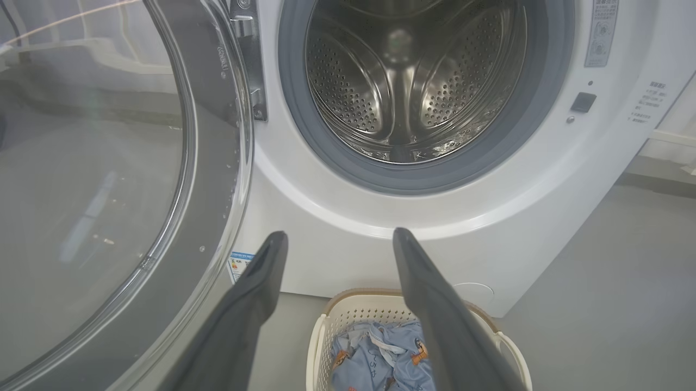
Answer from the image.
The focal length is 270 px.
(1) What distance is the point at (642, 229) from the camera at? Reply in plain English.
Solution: About 85.0 cm.
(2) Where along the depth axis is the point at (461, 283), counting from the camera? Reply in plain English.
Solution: About 48.0 cm from the camera.
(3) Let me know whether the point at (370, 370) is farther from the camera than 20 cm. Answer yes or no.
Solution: yes
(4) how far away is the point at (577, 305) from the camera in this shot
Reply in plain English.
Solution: 59.4 cm.
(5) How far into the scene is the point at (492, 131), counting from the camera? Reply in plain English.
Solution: The point at (492, 131) sits about 33.9 cm away.
